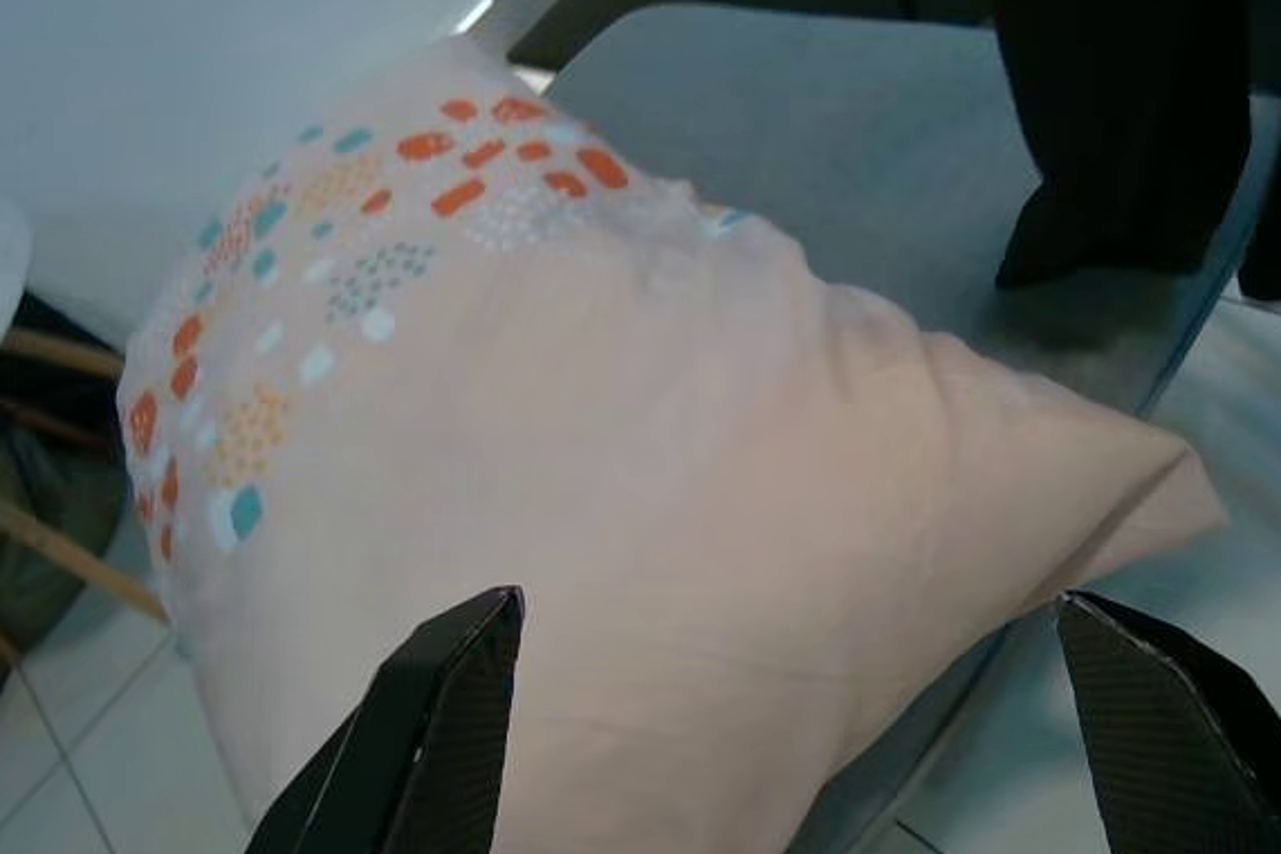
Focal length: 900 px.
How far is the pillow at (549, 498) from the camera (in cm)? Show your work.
True size ≈ 32.9 cm
Edges: (228, 765), (816, 278)
Apparent size = √((816 − 228)² + (765 − 278)²) = 763 px
Depth = focal length × true size ÷ apparent size = 900 × 32.9 ÷ 763 = 38.8 cm
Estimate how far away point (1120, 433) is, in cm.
36.3
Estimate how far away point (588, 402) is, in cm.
37.8
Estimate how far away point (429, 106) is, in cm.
59.7
